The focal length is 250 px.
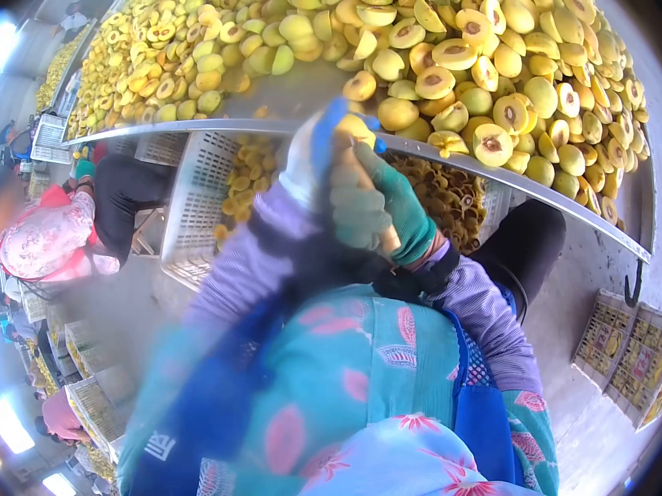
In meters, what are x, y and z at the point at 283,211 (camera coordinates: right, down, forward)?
(-0.048, -0.038, 0.257)

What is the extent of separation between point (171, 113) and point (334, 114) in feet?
1.452

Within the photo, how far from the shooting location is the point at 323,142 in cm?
24.4

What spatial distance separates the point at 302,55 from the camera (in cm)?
37.6

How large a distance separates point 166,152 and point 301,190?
3.111 feet

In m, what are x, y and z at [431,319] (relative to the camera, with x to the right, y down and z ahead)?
(0.107, 0.075, 0.247)

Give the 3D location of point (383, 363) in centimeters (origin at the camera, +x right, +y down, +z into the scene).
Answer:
(4.7, 10.2, 20.6)

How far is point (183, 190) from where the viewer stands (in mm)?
663

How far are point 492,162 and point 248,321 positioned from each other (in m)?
0.363

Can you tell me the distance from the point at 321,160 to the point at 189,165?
602 millimetres

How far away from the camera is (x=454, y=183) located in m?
0.553

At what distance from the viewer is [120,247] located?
2.172 feet

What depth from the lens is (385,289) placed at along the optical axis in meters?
0.482

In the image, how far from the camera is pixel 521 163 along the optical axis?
28.6 cm

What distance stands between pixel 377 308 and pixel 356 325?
3.3 centimetres

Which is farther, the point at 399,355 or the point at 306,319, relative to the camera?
the point at 306,319

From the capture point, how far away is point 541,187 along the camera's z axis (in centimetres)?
29.0

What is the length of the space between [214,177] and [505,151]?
82.6 centimetres

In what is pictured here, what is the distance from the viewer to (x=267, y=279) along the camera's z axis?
29.3 centimetres
